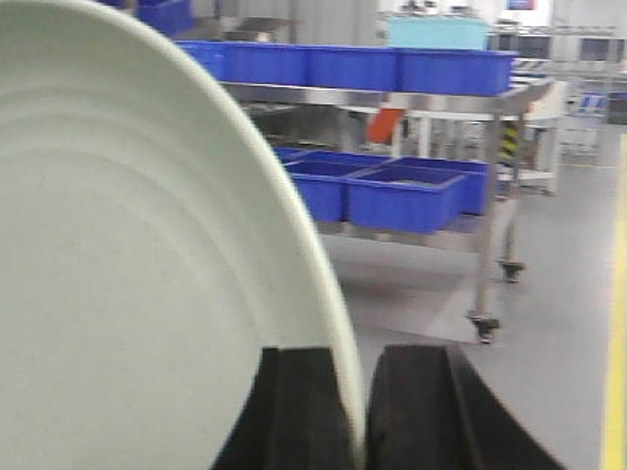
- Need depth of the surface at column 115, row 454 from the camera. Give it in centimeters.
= 17.1
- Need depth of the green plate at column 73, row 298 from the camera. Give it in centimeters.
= 18.3
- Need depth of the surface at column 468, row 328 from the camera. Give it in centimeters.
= 255.3
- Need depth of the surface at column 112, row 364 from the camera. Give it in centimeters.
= 17.4
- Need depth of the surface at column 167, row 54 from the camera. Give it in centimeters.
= 15.5
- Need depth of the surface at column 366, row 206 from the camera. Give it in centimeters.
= 249.5
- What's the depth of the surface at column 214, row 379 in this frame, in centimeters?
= 16.1
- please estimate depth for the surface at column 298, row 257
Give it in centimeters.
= 14.1
